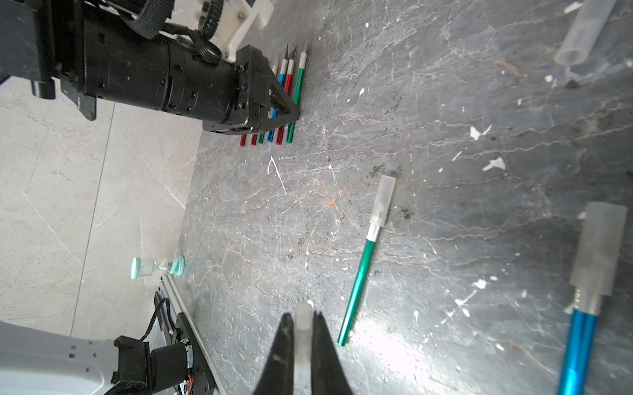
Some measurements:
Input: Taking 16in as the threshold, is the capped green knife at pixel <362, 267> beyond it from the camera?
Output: Nope.
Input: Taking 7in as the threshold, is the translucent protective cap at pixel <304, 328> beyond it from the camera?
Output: Nope.
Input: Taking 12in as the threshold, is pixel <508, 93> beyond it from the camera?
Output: Nope.
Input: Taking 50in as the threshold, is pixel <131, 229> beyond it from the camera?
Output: Nope.
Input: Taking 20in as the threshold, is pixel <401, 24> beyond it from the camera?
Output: Nope.
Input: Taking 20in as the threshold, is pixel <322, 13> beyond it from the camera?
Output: Nope.
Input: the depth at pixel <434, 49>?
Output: 7.1in.
